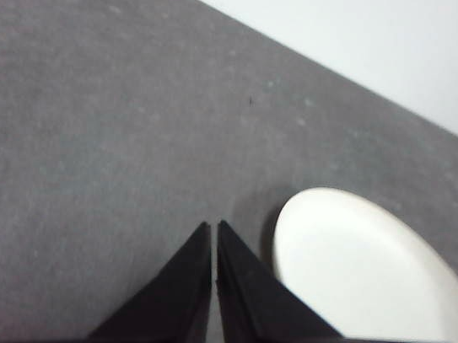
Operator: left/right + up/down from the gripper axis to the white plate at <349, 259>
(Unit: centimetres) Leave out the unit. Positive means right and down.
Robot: (12, 15)
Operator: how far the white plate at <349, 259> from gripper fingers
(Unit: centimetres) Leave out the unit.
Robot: 26
